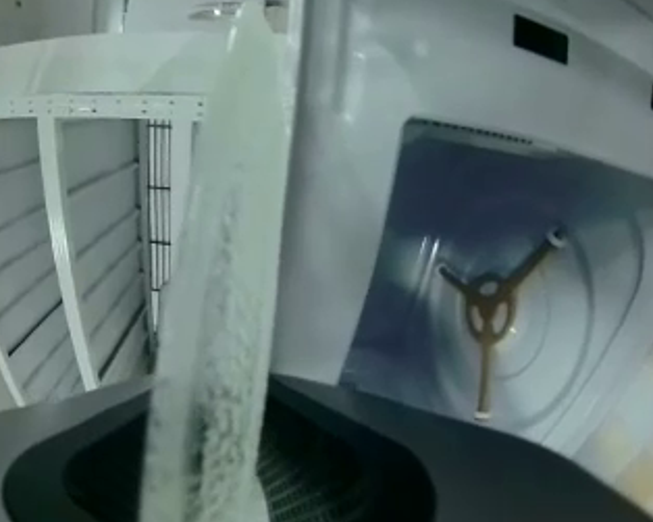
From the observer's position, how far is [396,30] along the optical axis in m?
0.074

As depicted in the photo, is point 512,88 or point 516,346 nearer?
point 512,88

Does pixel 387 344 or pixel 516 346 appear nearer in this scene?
pixel 516 346

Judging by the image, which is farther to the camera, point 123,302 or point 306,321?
point 123,302

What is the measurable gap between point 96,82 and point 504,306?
1.229 metres

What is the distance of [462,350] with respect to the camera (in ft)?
1.042

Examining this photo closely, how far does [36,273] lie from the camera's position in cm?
95.9

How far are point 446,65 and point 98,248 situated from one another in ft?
3.535

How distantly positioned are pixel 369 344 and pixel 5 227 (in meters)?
1.234

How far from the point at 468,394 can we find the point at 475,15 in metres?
0.307

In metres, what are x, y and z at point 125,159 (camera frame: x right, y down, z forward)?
(-0.719, -0.370, 0.947)

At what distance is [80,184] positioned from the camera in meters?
0.675

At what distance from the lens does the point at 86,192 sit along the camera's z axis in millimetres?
710

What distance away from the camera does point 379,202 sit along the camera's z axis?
94 millimetres

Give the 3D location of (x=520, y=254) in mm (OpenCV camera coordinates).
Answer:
(161, -2, 257)

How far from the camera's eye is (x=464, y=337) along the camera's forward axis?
1.037 feet

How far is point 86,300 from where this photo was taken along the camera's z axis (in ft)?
2.534

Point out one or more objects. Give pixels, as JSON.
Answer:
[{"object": "turntable plate", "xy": [225, 300]}]
